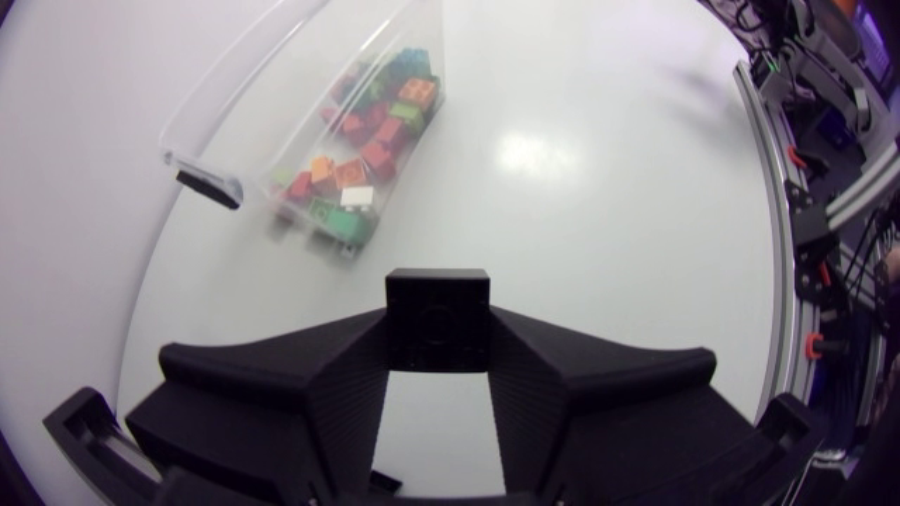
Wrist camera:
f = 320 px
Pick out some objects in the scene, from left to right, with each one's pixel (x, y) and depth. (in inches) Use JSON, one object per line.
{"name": "green toy block", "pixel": [281, 177], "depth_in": 6.2}
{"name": "red toy block", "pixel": [300, 190], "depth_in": 7.3}
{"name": "clear plastic container", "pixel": [315, 114], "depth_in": 6.5}
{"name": "green toy block", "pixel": [321, 210], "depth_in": 8.7}
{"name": "orange toy block", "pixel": [321, 172], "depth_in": 7.7}
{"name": "red toy block", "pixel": [328, 114], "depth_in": 6.9}
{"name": "red toy block", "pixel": [341, 90], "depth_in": 7.0}
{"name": "red toy block", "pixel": [350, 173], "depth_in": 9.3}
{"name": "green toy block", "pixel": [353, 229], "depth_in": 11.2}
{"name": "white toy block", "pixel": [353, 198], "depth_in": 10.3}
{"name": "red toy block", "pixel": [355, 130], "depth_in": 8.5}
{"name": "green toy block", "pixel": [373, 92], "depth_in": 8.6}
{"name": "red toy block", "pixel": [374, 117], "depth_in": 9.3}
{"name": "red toy block", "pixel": [376, 156], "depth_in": 10.5}
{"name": "red toy block", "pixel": [393, 134], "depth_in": 11.2}
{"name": "green toy block", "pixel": [411, 115], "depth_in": 12.1}
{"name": "orange toy block", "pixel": [421, 93], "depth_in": 12.1}

